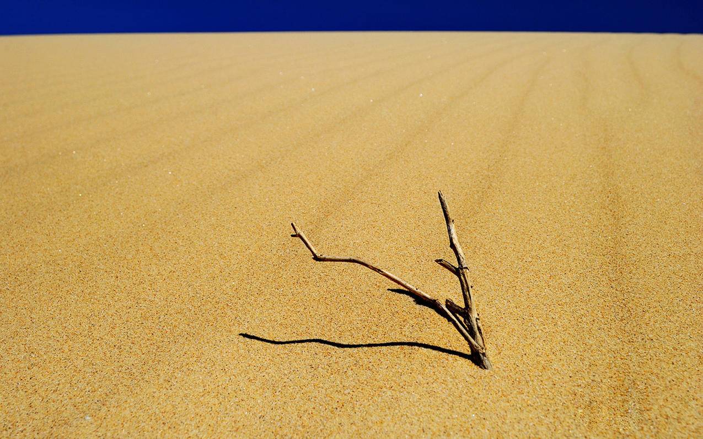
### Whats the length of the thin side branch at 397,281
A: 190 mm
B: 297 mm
A: 190 mm

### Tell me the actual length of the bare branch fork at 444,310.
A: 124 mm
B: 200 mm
B: 200 mm

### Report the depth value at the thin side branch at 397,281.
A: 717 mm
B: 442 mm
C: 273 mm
B: 442 mm

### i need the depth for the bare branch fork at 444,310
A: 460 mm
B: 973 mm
A: 460 mm

